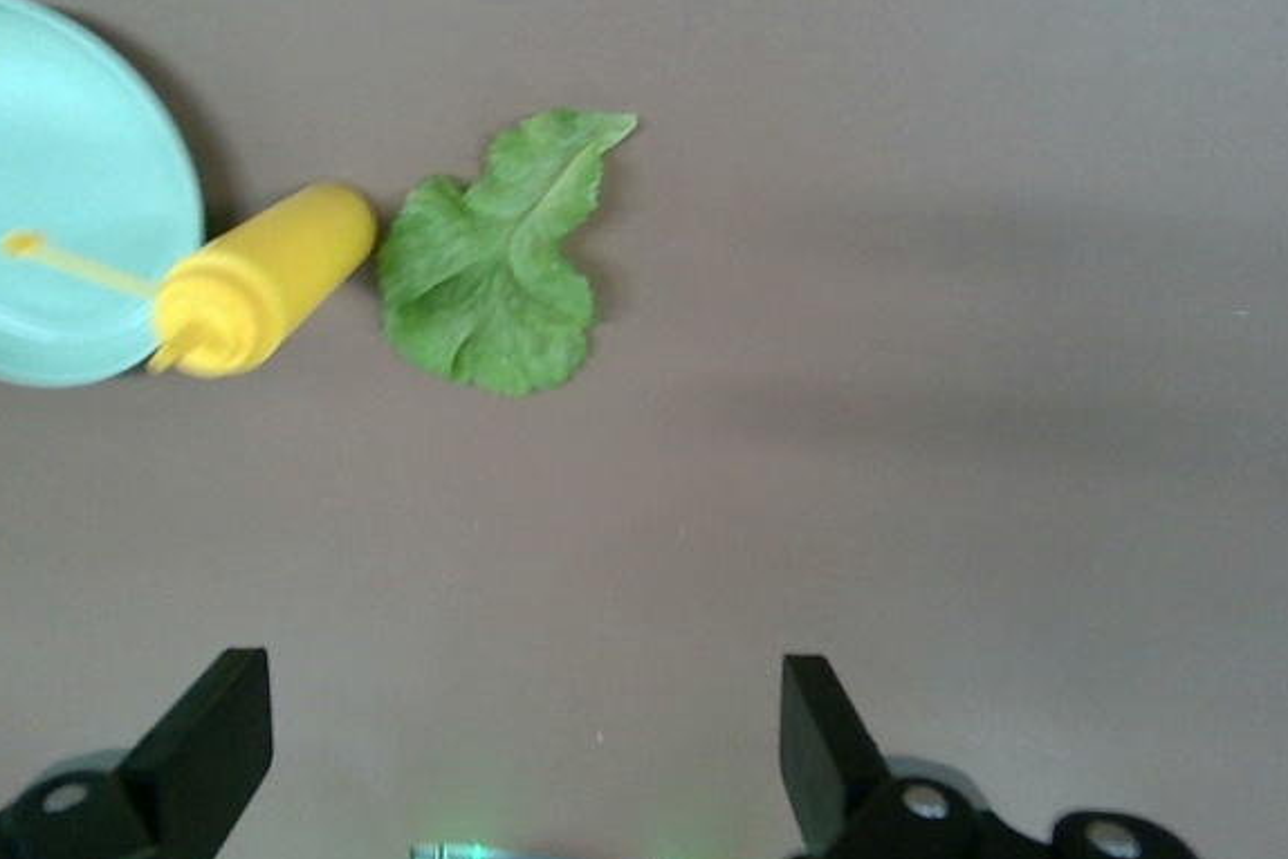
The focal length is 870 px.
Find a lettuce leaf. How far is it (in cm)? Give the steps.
Location: (488, 308)
Edge pixels: (466, 382), (521, 125)
Apparent span = √((521 − 466)² + (382 − 125)²) = 263 px
Actual span ≈ 14.0 cm
Distance = focal length × actual span ÷ apparent span = 870 × 14.0 ÷ 263 = 46.3 cm
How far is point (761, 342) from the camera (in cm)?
46.1
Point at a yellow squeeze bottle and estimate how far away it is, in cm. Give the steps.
Location: (238, 297)
Edge pixels: (213, 241), (297, 325)
Apparent span = √((297 − 213)² + (325 − 241)²) = 119 px
Actual span ≈ 4.4 cm
Distance = focal length × actual span ÷ apparent span = 870 × 4.4 ÷ 119 = 32.2 cm
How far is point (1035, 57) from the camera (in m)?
0.400
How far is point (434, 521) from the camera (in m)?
0.517
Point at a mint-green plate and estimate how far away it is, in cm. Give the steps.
Location: (10, 124)
Edge pixels: (34, 3), (34, 384)
Apparent span = 384 − 3 = 381 px
Actual span ≈ 19.8 cm
Distance = focal length × actual span ÷ apparent span = 870 × 19.8 ÷ 381 = 45.2 cm
